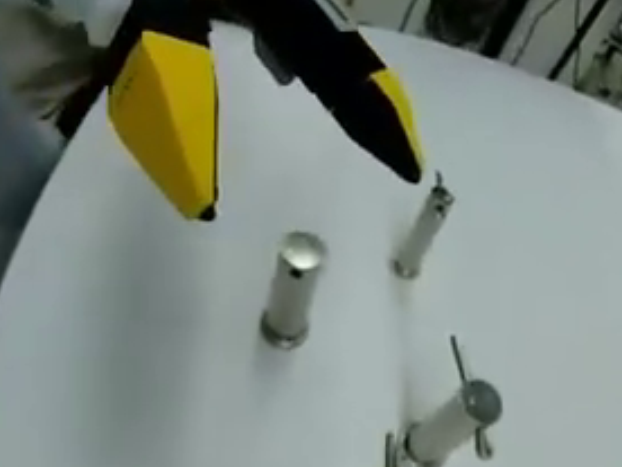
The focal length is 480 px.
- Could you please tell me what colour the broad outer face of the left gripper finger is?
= Bright yellow
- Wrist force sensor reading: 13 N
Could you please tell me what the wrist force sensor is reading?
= The wrist force sensor is reading 13 N.
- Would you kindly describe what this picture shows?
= A two-fingered gripper is held above a pale surface on which three metal cylindrical pins are standing, with some clutter in the background.
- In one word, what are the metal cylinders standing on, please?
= Table
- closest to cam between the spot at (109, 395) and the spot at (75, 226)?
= spot at (109, 395)
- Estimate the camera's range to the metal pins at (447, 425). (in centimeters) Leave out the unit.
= 17.5
